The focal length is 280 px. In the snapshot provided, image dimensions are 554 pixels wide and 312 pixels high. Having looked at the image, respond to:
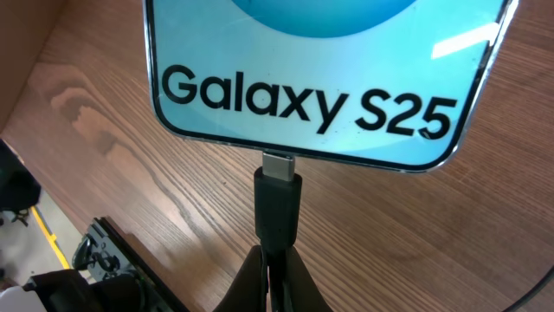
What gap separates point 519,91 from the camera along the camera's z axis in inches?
11.58

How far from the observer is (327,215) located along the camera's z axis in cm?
34.9

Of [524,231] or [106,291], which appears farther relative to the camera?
[106,291]

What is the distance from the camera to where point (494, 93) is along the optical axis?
0.302 metres

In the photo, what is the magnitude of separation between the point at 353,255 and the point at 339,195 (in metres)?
0.072

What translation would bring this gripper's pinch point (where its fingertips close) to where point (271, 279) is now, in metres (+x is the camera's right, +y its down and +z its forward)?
(-0.001, 0.007, -0.001)

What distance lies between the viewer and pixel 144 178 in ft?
1.532

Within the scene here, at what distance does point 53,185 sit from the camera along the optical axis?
1.819 ft

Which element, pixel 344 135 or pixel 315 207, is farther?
pixel 315 207

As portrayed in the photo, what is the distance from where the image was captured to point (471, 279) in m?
0.287

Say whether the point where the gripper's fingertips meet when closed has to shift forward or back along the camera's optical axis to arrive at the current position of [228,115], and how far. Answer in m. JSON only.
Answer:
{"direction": "back", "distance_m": 0.028}

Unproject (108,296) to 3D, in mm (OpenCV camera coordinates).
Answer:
(-216, 185, 363)

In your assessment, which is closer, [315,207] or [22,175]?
[315,207]

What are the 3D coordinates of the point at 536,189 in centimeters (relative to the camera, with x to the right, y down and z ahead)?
(26.2, 3.4, 27.8)

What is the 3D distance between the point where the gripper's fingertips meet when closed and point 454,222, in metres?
0.284

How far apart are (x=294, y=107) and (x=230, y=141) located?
1.8 cm

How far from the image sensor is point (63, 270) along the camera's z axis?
0.338m

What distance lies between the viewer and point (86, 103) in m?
0.547

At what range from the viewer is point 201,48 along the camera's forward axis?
0.063 metres

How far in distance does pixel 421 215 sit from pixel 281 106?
1.005 feet

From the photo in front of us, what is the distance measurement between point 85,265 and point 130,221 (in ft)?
0.319

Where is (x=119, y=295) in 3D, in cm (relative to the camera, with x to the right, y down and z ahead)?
(-20.7, 18.9, 37.3)

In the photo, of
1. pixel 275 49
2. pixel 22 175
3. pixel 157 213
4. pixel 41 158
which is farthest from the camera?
pixel 22 175

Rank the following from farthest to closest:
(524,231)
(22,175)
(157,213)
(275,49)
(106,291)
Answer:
(22,175)
(157,213)
(106,291)
(524,231)
(275,49)

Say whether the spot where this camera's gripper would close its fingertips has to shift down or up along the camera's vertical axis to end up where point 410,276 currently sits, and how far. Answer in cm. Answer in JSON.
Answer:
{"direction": "down", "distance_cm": 9.9}

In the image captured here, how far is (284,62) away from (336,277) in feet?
1.082

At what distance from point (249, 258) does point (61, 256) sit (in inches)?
78.66
